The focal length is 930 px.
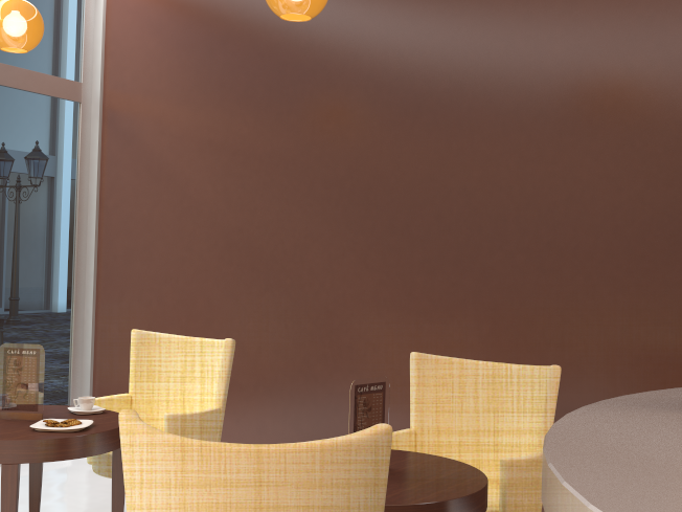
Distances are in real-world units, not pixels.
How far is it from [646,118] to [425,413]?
1.80m

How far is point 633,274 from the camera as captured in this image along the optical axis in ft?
14.8

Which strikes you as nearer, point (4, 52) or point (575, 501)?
point (575, 501)

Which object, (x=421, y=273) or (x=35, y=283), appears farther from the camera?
(x=35, y=283)

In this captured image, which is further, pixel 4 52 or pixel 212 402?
pixel 4 52

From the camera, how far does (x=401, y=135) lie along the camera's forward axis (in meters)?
5.47

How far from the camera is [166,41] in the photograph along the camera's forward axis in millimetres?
6490

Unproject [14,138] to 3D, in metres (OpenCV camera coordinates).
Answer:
(-2.17, -0.78, 6.21)

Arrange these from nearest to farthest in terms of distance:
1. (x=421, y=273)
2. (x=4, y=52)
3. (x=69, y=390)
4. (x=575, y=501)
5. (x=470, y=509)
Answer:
(x=575, y=501), (x=470, y=509), (x=421, y=273), (x=4, y=52), (x=69, y=390)

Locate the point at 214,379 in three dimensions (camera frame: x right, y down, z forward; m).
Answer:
(-0.66, 0.65, 4.89)

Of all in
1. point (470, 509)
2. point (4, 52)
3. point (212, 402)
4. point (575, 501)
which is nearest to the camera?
point (575, 501)

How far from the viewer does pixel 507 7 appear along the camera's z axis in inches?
199

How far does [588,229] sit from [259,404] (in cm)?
247

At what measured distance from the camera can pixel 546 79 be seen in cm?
489

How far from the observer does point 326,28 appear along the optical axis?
5.80 meters

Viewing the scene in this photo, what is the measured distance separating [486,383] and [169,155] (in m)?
3.18

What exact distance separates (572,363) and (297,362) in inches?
72.7

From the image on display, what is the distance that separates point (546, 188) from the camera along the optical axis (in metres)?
4.88

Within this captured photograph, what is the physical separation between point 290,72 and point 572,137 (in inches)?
78.9

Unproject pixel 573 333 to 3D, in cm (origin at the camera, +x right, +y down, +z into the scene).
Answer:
(120, 40, 475)

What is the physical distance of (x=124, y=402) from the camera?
4.98 m

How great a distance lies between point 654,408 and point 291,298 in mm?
3877

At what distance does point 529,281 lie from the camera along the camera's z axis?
4931mm
